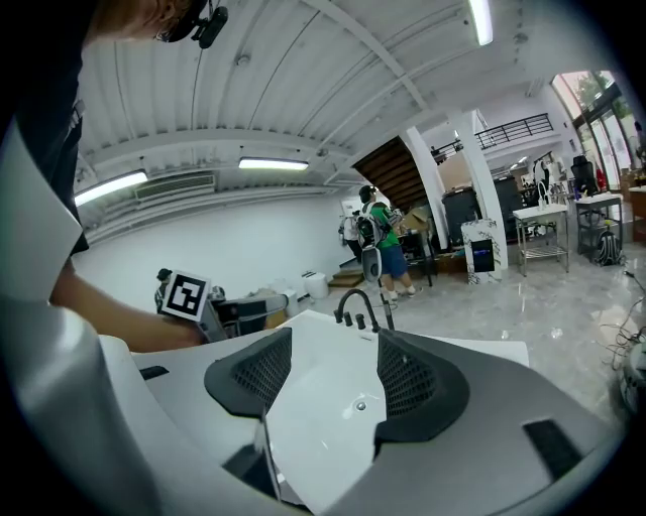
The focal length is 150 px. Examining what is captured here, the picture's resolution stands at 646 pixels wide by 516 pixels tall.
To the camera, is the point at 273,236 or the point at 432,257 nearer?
the point at 432,257

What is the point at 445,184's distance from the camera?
10.336 feet

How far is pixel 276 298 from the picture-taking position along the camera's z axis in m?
0.231

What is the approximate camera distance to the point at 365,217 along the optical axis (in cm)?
179.8

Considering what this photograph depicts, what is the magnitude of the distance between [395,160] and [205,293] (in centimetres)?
401.0

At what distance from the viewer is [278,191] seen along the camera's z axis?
3054 mm

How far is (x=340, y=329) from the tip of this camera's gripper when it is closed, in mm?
919

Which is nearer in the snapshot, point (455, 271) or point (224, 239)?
point (455, 271)

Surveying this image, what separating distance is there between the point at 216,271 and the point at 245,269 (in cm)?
58.4

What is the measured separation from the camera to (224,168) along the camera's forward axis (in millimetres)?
1951

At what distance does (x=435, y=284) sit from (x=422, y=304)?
0.582m

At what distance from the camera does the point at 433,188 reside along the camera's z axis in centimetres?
240.7

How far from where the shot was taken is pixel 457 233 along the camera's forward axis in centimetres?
213.2

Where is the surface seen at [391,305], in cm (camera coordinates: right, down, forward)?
(86.6, 70.8, 205.8)

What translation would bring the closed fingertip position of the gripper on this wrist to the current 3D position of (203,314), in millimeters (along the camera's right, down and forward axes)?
(-168, 27, 60)

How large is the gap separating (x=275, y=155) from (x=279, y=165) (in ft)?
1.377

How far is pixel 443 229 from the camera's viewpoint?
2.345m

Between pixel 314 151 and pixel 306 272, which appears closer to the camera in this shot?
pixel 314 151

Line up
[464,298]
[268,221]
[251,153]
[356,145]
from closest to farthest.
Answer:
[464,298] → [251,153] → [356,145] → [268,221]

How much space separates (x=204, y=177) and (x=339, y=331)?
2840mm

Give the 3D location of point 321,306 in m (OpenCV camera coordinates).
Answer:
(-0.181, 0.971, 2.863)

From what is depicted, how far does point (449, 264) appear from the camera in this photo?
218.0 centimetres

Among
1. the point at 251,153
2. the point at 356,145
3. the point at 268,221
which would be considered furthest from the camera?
the point at 268,221

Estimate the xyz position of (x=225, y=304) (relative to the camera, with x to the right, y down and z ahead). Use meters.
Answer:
(-0.155, 0.071, 0.194)

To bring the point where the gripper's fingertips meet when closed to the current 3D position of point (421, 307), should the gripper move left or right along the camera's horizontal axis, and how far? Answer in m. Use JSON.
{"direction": "right", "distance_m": 1.153}

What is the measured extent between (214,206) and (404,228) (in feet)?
11.789

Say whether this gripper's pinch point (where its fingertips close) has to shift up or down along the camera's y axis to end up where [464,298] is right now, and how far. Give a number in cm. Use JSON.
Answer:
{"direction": "down", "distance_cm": 45.9}
